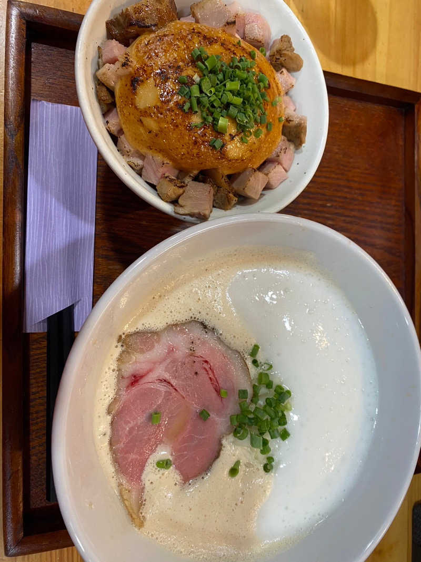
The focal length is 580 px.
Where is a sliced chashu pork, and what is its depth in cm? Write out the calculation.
Location: (178, 399)
Endpoints: (126, 505), (207, 328)
Span in pixels = √((207 - 126)² + (505 - 328)²) = 195 px
True span ≈ 10.4 cm
Depth = focal length × true span / span in pixels = 580 × 10.4 / 195 = 30.9 cm
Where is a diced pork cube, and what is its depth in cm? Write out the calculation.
Location: (196, 201)
Endpoints: (182, 214), (211, 185)
Span in pixels = √((211 - 182)² + (214 - 185)²) = 41 px
True span ≈ 2.1 cm
Depth = focal length × true span / span in pixels = 580 × 2.1 / 41 = 29.7 cm
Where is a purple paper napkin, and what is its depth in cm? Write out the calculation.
Location: (59, 215)
Endpoints: (45, 330), (60, 104)
Span in pixels = √((60 - 45)² + (330 - 104)²) = 226 px
True span ≈ 12.7 cm
Depth = focal length × true span / span in pixels = 580 × 12.7 / 226 = 32.6 cm
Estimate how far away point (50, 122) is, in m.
0.326
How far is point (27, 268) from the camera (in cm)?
32.0
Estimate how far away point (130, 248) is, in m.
0.339
